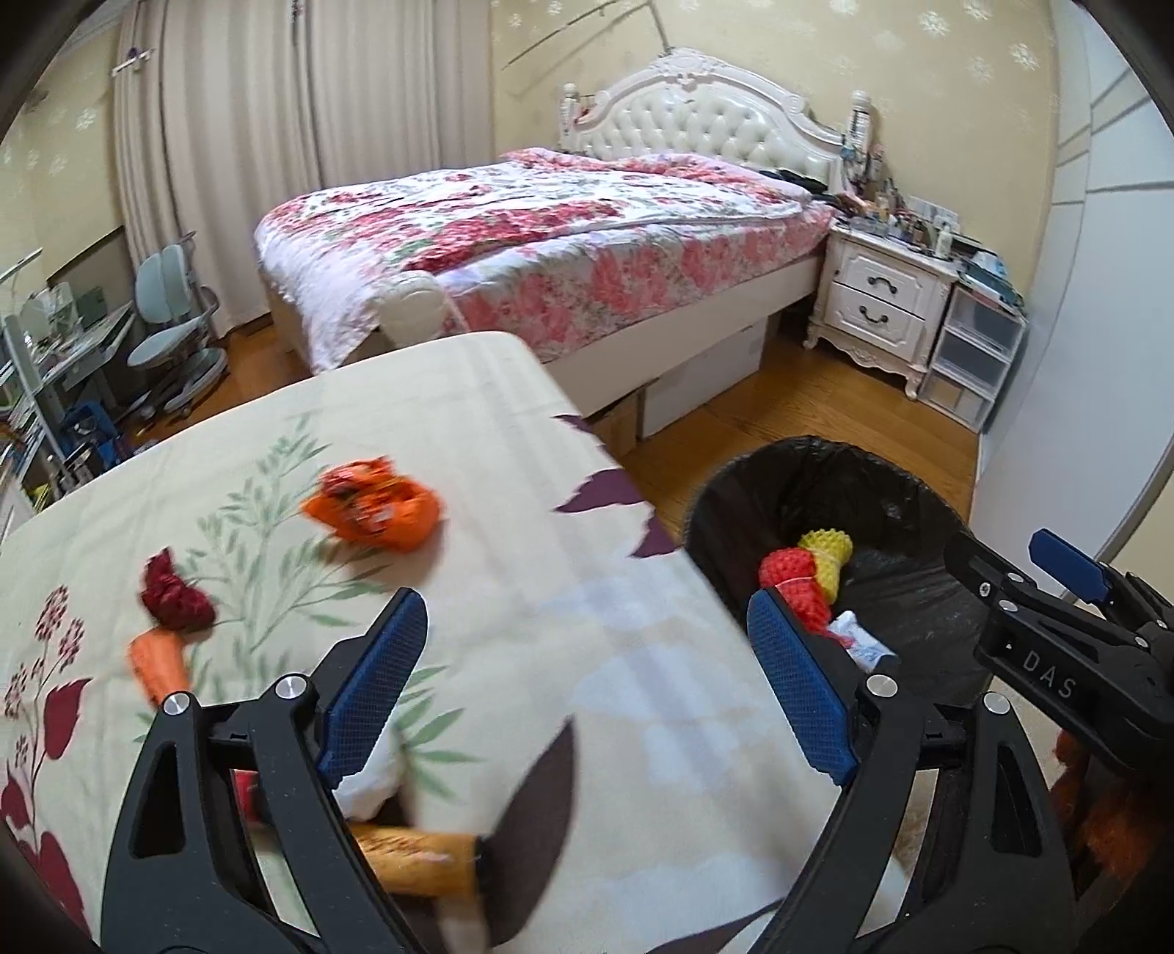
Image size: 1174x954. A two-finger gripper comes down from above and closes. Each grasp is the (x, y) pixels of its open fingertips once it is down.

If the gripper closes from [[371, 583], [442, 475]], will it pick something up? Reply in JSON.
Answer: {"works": true}

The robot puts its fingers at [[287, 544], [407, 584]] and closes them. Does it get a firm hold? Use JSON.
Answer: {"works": false, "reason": "slips"}

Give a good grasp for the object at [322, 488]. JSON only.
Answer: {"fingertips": [[335, 579], [407, 462]]}

